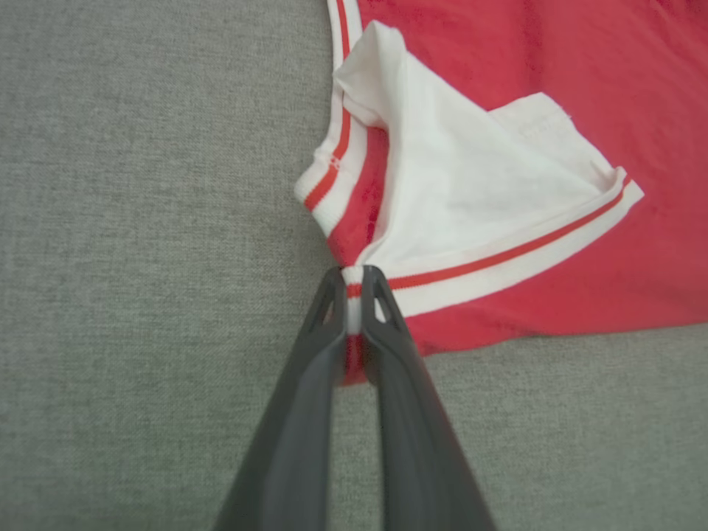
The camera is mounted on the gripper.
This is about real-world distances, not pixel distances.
**Determine the distance from the spot at pixel <131, 460> to the spot at pixel <577, 251>.**
roughly 188 mm

**Find how much deeper the spot at pixel <686, 248> is than the spot at pixel <425, 405> in this image.**
The spot at pixel <686, 248> is farther by 115 mm.

**How far from the camera would you say the spot at pixel <183, 125> is?**
The depth is 132 mm.

**Does the spot at pixel <577, 251> or the spot at pixel <131, 460> sit farther from the camera?**
Farther: the spot at pixel <577, 251>

**Work out how far the spot at pixel <153, 127> is from the camera's viewpoint.**
It's about 129 mm away.

